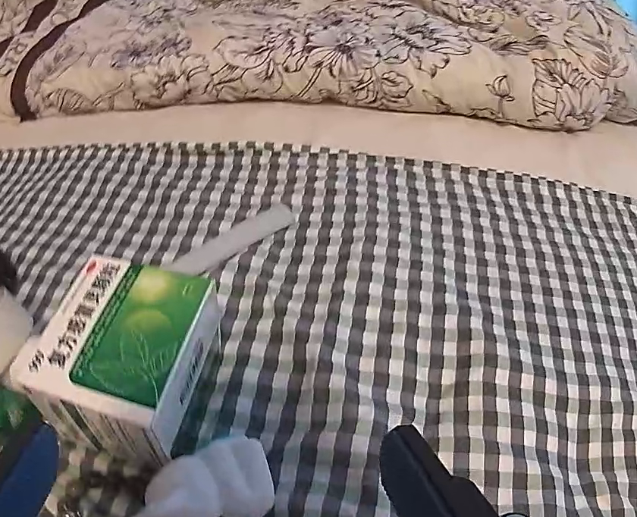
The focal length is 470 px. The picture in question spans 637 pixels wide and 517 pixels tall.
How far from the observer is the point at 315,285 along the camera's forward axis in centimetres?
33.7

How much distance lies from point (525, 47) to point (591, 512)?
0.52m

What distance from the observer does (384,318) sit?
1.034ft

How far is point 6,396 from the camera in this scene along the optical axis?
22.6 centimetres

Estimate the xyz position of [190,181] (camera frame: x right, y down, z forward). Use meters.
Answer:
(-0.121, -0.075, 0.436)

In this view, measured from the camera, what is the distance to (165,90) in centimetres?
54.0

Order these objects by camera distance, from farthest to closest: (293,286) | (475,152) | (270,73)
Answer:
(270,73) → (475,152) → (293,286)

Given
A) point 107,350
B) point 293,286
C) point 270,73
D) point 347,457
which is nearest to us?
point 107,350

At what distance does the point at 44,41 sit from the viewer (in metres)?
0.60

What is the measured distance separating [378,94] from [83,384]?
45.9 centimetres

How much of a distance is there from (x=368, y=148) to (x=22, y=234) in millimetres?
356

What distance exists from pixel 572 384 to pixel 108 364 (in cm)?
28.9

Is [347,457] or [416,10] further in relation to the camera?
[416,10]

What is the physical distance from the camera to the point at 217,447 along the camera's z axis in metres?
0.21

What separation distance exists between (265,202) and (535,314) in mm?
243

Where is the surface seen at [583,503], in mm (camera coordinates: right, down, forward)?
(168, 136, 220)

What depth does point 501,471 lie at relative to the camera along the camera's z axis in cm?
23.6

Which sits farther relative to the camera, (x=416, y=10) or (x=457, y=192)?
(x=416, y=10)

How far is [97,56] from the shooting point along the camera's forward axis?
55.5 centimetres

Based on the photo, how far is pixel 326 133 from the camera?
508 millimetres

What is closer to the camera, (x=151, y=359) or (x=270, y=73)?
(x=151, y=359)

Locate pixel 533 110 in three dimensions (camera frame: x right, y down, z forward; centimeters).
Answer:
(26.4, -17.8, 50.1)

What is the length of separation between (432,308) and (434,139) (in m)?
0.25
